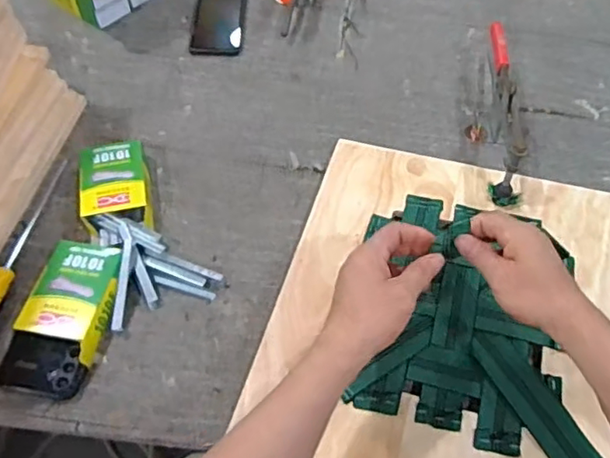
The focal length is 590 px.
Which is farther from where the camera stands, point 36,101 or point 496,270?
point 36,101

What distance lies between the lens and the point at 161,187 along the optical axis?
2.616 ft

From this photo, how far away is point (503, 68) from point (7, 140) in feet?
2.128

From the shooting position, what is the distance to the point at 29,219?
77.4cm

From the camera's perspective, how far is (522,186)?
750mm

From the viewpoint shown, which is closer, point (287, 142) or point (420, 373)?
point (420, 373)

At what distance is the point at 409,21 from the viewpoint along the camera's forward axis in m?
0.971

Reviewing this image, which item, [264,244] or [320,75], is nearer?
[264,244]

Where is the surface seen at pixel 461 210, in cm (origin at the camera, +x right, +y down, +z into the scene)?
(20.2, -2.4, 73.3)

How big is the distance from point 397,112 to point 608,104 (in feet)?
1.084

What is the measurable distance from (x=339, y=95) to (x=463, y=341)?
43.0 centimetres

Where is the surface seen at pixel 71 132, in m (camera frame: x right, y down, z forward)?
(-0.312, -0.133, 0.850)

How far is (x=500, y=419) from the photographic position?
59.1 centimetres

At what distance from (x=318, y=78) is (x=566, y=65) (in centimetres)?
40.4

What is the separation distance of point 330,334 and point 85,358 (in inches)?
11.90

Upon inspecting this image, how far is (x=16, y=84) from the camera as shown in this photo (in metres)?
0.783

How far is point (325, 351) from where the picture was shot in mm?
484

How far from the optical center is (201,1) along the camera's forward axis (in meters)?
1.007

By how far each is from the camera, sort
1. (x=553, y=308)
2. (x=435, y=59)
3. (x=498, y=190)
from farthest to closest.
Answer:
(x=435, y=59)
(x=498, y=190)
(x=553, y=308)

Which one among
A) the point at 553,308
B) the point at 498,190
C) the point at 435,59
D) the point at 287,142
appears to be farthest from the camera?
the point at 435,59

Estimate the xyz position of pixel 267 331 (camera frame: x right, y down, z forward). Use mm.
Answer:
(-37, 113, 667)

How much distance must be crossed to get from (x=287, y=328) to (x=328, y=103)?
0.369m

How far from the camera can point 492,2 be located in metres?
0.987
